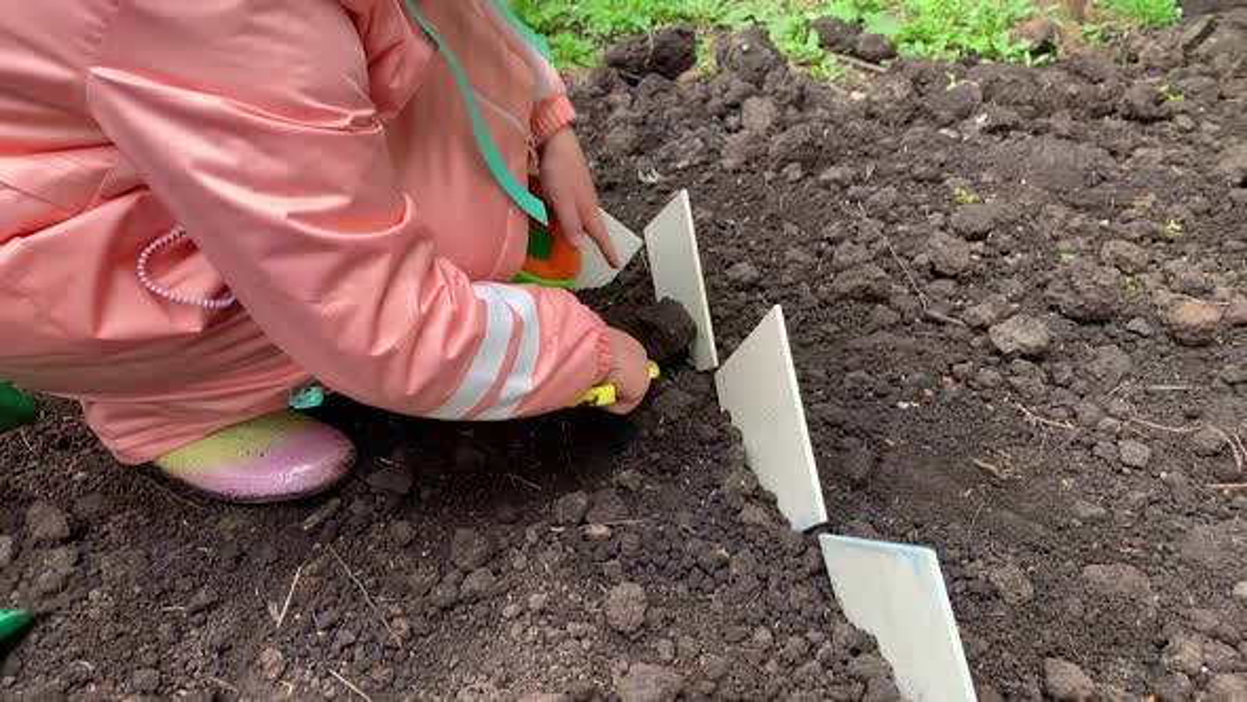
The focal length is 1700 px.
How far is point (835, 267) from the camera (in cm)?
125.4
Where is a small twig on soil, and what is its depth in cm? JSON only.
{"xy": [903, 269], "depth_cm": 124.7}
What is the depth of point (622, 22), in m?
1.526
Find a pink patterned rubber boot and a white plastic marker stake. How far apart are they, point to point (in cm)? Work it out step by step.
Pink patterned rubber boot: at (263, 459), depth ≈ 110.9 cm
White plastic marker stake: at (772, 419), depth ≈ 108.9 cm
Difference in the image plane ≈ 33.2 cm
Depth difference = 110.9 - 108.9 = 2.0 cm
Distance = √(difference in the image plane² + depth difference²) = √(33.2² + 2.0²) = 33.3 cm
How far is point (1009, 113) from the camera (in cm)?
135.8
